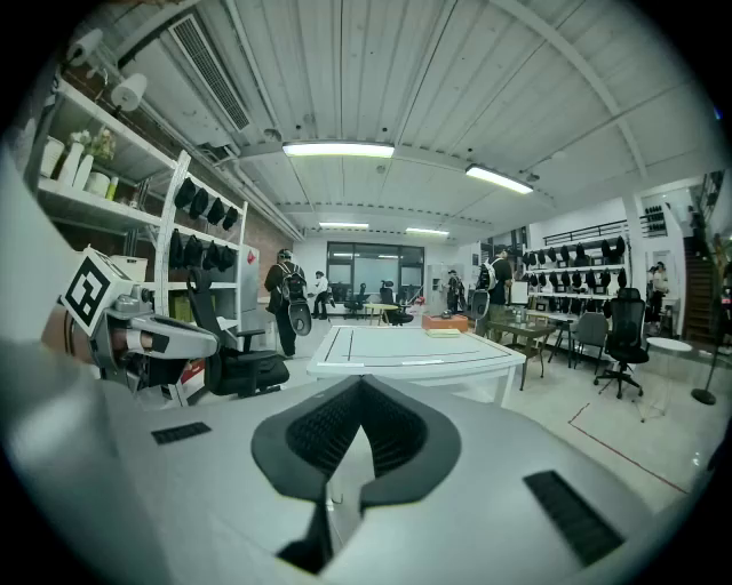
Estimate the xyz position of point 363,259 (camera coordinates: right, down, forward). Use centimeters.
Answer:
(-6.5, -85.4, 472.8)

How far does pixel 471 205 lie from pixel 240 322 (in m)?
4.681

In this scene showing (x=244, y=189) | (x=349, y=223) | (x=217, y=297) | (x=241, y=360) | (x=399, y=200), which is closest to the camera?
(x=241, y=360)

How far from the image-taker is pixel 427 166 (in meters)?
2.239

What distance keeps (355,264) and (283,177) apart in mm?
2763

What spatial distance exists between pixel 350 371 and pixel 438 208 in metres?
4.230

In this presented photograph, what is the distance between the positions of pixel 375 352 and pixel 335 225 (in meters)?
3.965

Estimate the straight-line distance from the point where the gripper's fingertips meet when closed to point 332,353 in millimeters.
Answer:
551

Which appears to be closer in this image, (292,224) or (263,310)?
(263,310)

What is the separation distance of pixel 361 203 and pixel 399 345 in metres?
3.715

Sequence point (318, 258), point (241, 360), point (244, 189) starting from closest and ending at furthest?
point (241, 360) → point (244, 189) → point (318, 258)

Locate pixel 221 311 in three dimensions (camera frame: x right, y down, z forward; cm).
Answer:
(-170.0, 24.5, 168.0)

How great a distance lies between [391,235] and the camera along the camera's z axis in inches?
186.93

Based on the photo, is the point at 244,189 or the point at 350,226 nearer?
the point at 244,189

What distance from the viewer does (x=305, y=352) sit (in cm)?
261.7

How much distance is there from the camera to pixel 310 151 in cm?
154.3

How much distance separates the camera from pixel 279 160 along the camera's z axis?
2118 mm

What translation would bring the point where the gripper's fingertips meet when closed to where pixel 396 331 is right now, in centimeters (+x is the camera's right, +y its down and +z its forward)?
(18.2, 18.2, 84.8)

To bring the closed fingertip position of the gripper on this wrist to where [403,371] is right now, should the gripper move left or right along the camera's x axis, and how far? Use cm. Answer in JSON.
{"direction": "right", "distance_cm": 12.4}

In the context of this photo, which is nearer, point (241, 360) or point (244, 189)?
point (241, 360)

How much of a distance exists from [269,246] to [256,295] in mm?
1998

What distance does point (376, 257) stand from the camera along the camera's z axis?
474.7 cm

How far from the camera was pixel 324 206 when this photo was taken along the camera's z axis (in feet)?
12.066

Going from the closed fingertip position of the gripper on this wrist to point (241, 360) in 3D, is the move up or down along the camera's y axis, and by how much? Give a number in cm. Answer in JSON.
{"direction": "down", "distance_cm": 34.3}

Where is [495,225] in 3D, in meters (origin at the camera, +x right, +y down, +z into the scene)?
(3.659, -1.829, 3.999)

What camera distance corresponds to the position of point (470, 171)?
1742mm

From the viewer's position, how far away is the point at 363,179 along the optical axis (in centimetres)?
275.2
